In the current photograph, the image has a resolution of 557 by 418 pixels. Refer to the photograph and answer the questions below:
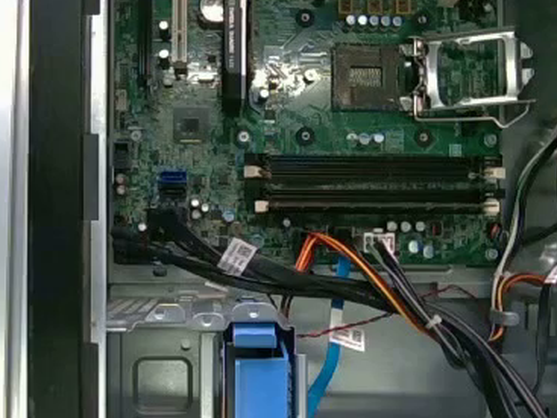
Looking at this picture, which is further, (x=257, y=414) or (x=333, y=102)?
(x=333, y=102)

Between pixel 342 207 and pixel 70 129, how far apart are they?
0.650 ft

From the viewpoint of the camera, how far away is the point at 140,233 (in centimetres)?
34.0

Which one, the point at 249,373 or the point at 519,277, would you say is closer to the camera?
the point at 249,373

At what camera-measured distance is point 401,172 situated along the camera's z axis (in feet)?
1.250

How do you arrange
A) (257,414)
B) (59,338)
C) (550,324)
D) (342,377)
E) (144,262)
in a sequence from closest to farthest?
(59,338)
(257,414)
(550,324)
(144,262)
(342,377)

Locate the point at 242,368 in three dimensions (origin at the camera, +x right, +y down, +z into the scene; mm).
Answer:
(-14, 61, 229)

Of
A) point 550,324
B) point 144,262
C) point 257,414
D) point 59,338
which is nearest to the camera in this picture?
point 59,338

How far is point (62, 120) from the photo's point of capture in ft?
0.692

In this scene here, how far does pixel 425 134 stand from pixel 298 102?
83 millimetres

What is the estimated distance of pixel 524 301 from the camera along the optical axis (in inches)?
14.06

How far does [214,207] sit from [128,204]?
0.053 metres

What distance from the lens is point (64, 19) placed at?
0.213 m

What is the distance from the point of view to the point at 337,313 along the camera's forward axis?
332 mm

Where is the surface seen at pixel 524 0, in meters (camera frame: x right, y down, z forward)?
(0.150, -0.127, 0.384)

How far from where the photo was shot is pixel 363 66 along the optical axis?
0.388m

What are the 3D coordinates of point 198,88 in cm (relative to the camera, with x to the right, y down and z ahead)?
(-5.0, -7.5, 37.6)

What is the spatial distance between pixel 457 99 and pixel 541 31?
5.9 centimetres

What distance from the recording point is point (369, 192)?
1.237 ft

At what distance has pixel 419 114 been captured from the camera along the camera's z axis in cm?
38.7

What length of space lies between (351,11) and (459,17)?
0.228 feet

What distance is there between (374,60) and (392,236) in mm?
114

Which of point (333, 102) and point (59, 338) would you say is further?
point (333, 102)
